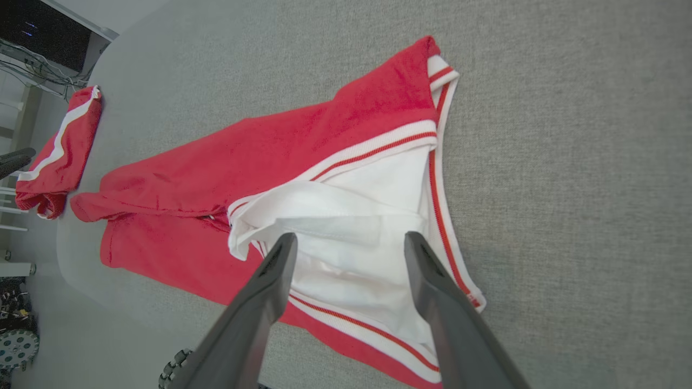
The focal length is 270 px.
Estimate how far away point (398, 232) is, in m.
0.142
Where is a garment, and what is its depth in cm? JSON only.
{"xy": [323, 170], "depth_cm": 17.3}
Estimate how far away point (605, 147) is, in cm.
12.9
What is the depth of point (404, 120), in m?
0.156
